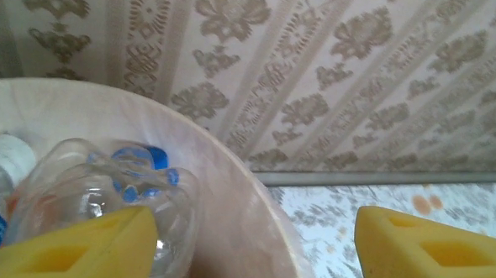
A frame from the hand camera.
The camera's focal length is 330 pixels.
Is the robot's tool lined up with the bin at [228, 181], allowing 3 centimetres of error?
1: Yes
2: No
Answer: 2
From the tips of the fingers, how far forward along the approach axis is the bin at [228, 181]?
1: 14.4 centimetres
2: 37.8 centimetres
3: 8.9 centimetres
4: 23.3 centimetres
Answer: 3
